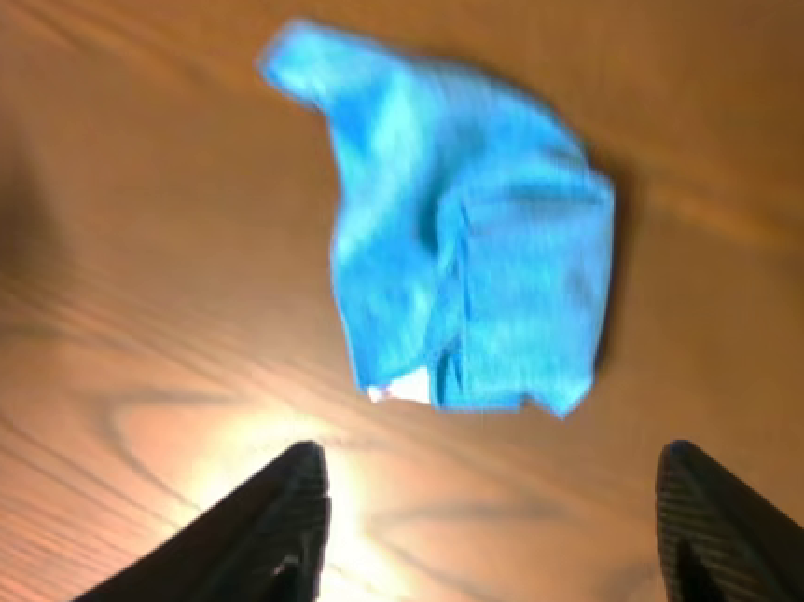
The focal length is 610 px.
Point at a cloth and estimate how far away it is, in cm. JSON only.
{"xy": [476, 215], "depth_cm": 35.2}
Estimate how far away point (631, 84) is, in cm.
36.9
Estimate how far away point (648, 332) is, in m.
0.351
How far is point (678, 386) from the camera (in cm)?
34.6
